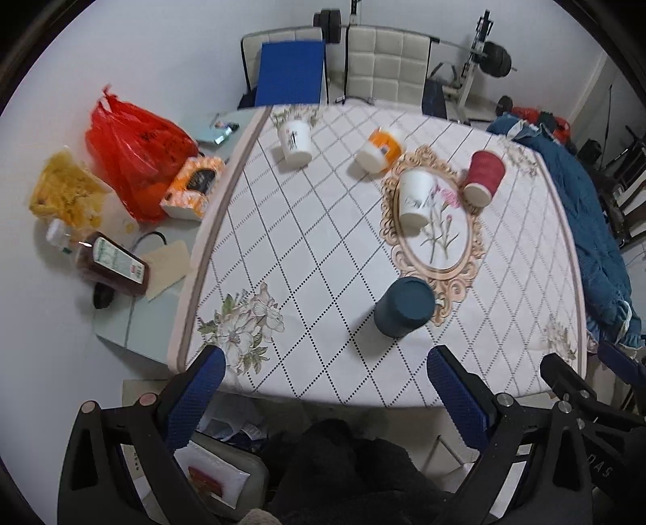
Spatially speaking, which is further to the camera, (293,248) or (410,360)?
(293,248)

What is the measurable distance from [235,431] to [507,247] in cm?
106.3

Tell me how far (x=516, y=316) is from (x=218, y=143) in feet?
2.537

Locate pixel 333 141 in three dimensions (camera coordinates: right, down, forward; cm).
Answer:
(2.0, -30.4, 51.3)

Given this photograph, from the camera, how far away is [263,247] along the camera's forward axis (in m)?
0.428

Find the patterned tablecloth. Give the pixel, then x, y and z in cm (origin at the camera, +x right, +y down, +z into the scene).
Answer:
[307, 250], at (-3.0, -4.0, 42.2)

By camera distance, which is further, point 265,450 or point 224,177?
point 265,450

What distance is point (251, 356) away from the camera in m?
0.365

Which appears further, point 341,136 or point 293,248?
point 341,136

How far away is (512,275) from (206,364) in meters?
0.516

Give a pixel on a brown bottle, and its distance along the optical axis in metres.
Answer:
(113, 267), 0.313 metres

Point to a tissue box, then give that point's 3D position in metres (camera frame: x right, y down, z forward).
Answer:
(194, 186), at (-0.261, -0.176, 0.425)

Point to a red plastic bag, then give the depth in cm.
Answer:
(133, 150), 35.3 cm

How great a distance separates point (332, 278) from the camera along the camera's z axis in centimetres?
40.3

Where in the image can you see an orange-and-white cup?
(380, 152)

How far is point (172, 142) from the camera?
0.420 meters

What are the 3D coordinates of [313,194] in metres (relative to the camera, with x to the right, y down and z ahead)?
(-0.023, -0.154, 0.462)

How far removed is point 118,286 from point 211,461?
1.756 ft

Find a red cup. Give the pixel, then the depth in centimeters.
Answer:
(485, 172), 39.5 centimeters

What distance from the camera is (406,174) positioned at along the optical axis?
1.316 feet

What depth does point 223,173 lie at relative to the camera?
0.493 metres

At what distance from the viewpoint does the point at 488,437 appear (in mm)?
54

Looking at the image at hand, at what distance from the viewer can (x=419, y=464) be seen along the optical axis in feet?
2.798
